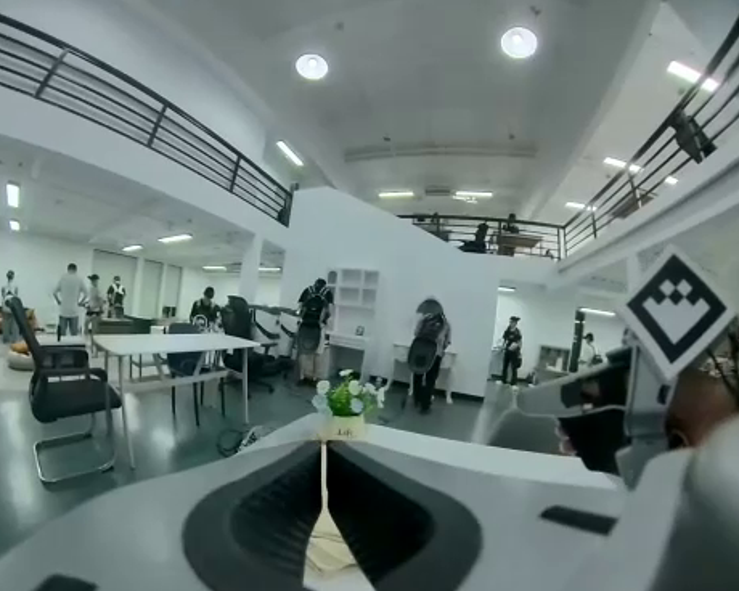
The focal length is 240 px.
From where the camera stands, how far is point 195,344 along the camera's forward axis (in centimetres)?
143.3

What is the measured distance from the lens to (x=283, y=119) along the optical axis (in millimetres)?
4613

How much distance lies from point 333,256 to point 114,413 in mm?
4043

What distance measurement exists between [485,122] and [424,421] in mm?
6752

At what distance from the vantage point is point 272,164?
638.2cm

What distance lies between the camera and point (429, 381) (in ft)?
10.04

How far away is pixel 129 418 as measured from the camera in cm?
126.3

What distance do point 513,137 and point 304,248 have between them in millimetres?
6113

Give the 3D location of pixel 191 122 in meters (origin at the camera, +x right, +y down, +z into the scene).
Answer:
(-2.465, -2.675, 2.618)

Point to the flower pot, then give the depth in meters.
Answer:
[346,402], 0.555 meters

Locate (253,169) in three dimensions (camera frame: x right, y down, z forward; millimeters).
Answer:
(-2180, -2549, 4168)

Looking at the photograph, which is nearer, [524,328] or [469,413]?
[469,413]

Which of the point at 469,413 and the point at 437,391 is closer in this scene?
the point at 469,413

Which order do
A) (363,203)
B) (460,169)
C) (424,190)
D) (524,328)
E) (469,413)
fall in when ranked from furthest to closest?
(424,190) → (460,169) → (524,328) → (363,203) → (469,413)

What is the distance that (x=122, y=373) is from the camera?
89.3 cm

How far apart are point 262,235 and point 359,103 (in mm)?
4195

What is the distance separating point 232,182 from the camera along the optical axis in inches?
141.76

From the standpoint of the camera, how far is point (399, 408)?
292.9 centimetres
